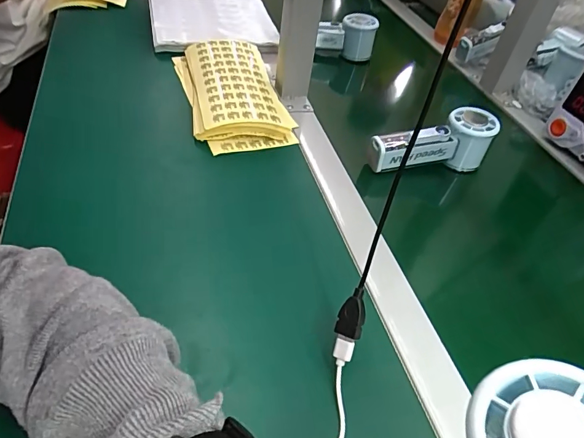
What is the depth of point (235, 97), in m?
0.540
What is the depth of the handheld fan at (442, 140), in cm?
49.6
